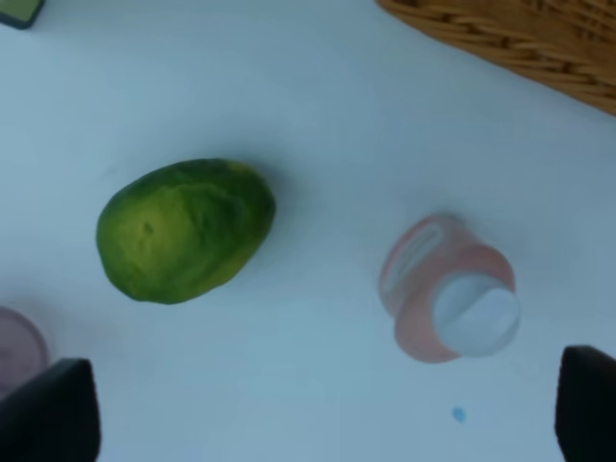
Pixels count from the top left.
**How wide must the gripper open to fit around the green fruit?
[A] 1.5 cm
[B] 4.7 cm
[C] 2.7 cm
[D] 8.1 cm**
D

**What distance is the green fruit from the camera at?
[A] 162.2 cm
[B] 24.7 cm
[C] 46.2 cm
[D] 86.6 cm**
B

